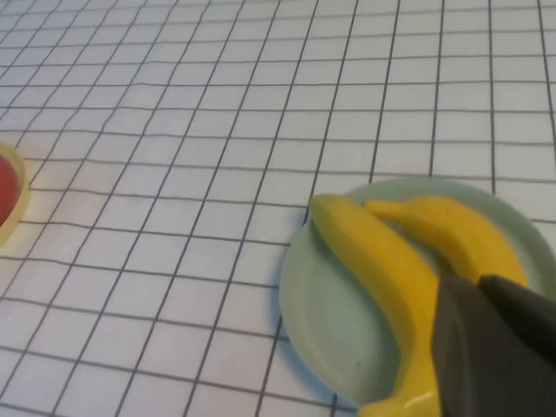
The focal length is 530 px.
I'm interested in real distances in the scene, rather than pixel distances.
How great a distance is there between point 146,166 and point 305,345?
24.9 cm

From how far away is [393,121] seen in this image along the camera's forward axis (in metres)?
0.491

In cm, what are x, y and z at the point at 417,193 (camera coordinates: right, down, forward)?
(11.2, -2.1, 42.0)

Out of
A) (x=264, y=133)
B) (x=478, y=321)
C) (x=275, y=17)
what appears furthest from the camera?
(x=275, y=17)

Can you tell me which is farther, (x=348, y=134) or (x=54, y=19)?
(x=54, y=19)

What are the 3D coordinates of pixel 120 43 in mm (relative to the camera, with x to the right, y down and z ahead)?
(-186, -211, 633)

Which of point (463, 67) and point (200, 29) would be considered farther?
point (200, 29)

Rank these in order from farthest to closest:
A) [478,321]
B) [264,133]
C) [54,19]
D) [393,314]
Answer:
1. [54,19]
2. [264,133]
3. [393,314]
4. [478,321]

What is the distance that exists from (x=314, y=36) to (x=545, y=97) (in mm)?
248

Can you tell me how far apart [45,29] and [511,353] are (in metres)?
0.732

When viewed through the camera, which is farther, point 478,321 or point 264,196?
point 264,196

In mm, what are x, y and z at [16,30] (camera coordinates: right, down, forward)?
(-340, -247, 694)

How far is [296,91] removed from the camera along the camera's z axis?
541 mm

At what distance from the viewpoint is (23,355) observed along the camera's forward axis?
0.414m

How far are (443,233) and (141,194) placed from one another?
0.891 feet

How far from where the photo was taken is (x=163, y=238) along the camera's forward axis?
0.455 meters

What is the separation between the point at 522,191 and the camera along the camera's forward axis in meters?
0.419

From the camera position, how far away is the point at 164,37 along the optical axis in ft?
2.077

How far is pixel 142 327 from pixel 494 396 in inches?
14.38

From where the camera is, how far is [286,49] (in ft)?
1.921

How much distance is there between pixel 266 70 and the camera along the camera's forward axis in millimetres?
571

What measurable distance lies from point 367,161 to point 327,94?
0.101m

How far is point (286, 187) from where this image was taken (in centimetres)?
46.7
